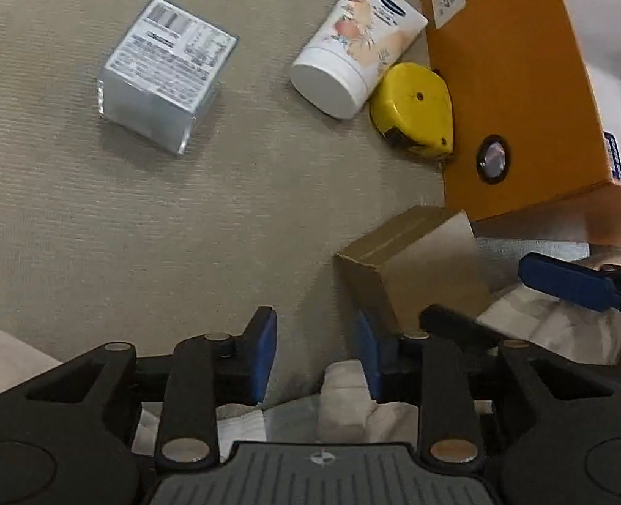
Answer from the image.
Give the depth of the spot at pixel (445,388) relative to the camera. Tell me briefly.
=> 3.1 inches.
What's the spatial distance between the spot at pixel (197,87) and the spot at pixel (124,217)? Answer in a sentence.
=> I get 2.5 inches.
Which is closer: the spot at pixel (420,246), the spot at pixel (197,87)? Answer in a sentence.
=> That would be the spot at pixel (197,87).
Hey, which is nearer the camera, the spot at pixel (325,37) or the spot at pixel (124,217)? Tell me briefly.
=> Going with the spot at pixel (124,217).
